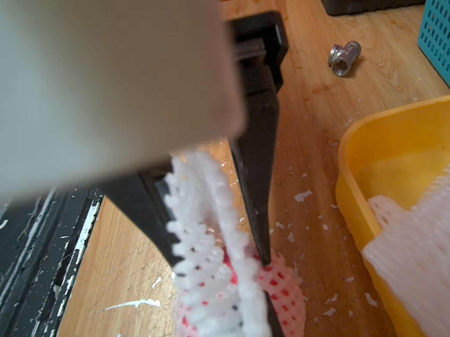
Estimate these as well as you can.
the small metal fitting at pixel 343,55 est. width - 3.6cm.
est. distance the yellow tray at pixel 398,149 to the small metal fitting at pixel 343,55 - 15.4cm.
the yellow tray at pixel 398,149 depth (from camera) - 21.7cm.
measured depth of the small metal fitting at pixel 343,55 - 29.1cm.
